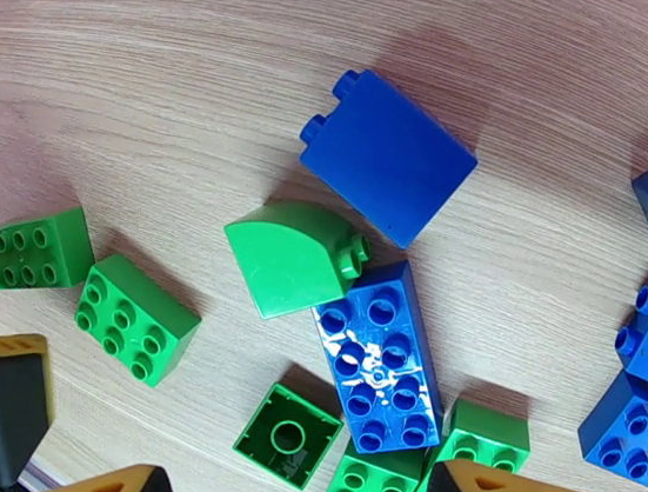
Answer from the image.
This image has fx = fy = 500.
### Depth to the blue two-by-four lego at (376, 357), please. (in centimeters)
15.9 centimeters

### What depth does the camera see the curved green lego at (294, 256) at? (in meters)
0.143 meters

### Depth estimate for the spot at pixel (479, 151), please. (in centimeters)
15.1 centimeters

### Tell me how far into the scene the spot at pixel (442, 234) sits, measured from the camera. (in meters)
0.162 meters

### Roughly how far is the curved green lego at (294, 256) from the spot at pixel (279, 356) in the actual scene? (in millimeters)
64 millimeters

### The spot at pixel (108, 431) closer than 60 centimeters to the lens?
yes

